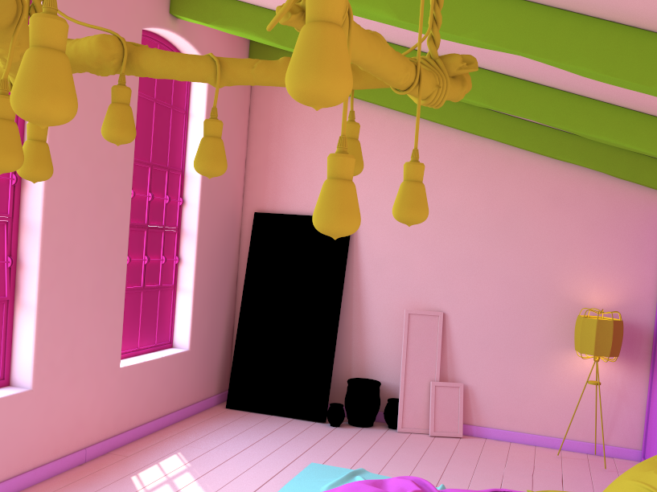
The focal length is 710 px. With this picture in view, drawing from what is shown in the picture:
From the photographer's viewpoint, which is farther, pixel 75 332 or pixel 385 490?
pixel 75 332

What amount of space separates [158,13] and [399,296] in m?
3.69

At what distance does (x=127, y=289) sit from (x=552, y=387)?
14.2 ft

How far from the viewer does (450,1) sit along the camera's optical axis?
12.8 ft

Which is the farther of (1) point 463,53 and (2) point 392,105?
(2) point 392,105

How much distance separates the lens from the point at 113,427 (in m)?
6.08

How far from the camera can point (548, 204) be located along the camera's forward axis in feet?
23.8

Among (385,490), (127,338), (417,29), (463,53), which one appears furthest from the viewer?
(127,338)

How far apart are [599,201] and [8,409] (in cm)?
562

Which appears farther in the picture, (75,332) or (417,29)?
(75,332)

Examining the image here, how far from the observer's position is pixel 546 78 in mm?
5279

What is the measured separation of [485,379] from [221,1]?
4509 mm

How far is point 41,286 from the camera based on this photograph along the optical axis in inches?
201

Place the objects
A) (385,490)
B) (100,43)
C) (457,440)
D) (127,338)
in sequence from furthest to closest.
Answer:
1. (457,440)
2. (127,338)
3. (385,490)
4. (100,43)

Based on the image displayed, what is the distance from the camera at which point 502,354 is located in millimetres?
7374

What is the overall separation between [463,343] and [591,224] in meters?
1.77

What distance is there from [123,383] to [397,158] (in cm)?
366

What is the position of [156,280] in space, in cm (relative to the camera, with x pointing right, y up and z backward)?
(-168, -34, -699)

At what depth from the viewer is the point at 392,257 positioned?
25.4 ft

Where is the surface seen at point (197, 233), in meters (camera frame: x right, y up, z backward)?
(-1.34, 0.13, -7.30)

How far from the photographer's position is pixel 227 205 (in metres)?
7.91

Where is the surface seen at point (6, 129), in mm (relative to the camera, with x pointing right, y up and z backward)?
(-715, 258, -1603)

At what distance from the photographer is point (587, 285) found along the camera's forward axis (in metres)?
7.14
